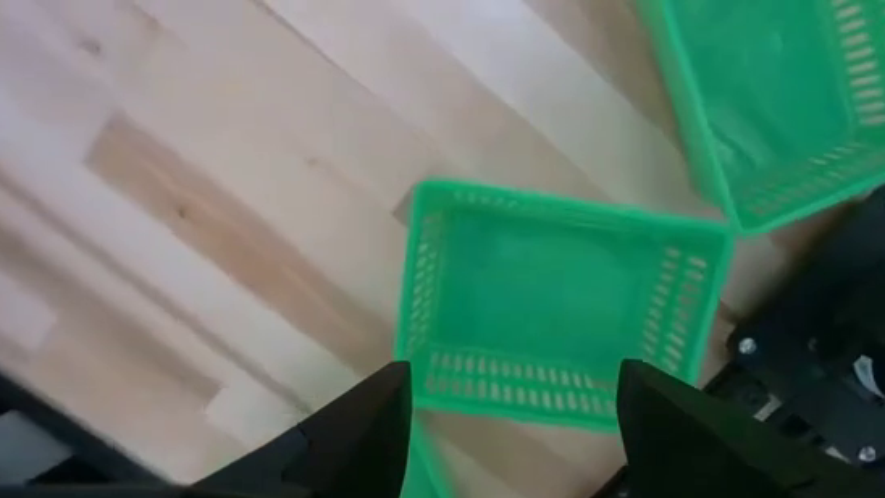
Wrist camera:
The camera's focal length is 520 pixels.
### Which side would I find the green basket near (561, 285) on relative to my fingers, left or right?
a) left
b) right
b) right

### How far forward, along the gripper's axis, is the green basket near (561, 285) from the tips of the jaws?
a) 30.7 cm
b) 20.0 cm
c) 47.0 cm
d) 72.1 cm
b) 20.0 cm

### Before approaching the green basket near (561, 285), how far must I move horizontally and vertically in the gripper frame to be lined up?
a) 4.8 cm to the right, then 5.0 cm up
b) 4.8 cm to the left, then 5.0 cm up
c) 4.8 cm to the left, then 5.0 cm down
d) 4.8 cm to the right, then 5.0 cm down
d) 4.8 cm to the right, then 5.0 cm down

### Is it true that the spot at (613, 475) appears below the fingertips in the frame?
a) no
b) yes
b) yes

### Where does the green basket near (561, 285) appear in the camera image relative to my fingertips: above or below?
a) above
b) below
a) above

